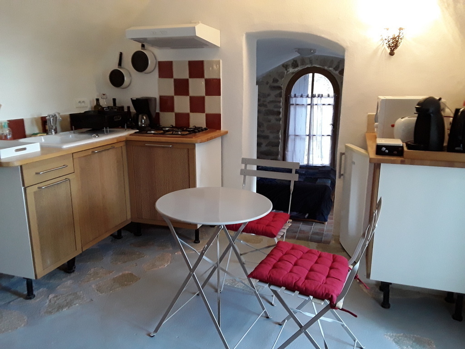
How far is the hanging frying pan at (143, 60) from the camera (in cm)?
330.4
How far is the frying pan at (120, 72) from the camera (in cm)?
341.6
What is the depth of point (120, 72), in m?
3.369
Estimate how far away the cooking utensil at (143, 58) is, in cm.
330.4
